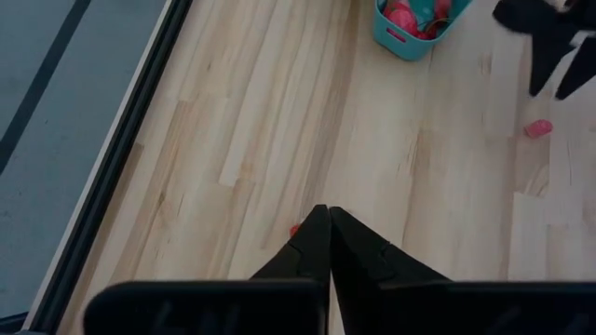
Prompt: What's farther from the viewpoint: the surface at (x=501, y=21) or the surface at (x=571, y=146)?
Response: surface at (x=571, y=146)

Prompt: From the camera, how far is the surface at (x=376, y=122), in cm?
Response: 43.2

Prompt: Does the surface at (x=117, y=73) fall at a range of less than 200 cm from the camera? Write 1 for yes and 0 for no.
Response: 1

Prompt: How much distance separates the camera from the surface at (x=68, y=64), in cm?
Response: 137.2

